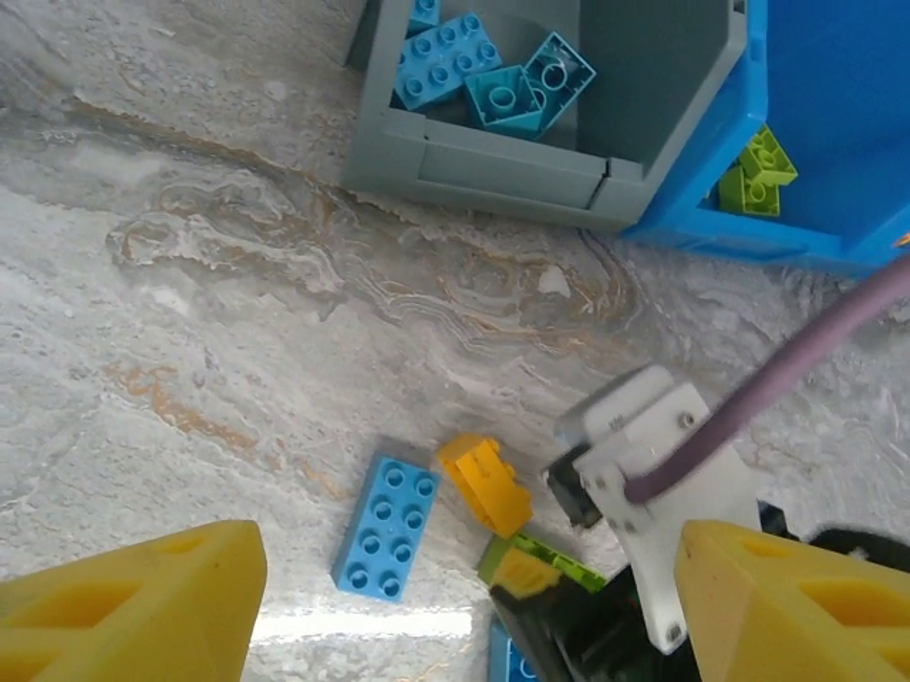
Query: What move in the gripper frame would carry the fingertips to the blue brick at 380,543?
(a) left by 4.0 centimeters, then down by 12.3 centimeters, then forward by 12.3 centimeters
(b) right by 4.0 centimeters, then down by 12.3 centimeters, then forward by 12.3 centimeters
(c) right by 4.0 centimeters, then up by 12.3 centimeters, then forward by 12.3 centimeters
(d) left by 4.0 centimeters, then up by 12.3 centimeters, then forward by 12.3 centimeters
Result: a
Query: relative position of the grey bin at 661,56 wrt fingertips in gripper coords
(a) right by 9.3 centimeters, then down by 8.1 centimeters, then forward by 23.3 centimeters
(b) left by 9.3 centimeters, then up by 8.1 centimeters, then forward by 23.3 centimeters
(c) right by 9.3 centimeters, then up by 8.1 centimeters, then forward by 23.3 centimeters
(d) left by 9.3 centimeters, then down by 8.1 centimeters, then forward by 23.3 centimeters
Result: c
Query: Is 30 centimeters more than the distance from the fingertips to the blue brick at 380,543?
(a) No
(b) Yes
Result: b
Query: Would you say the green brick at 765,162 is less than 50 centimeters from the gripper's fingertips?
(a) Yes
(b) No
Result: a
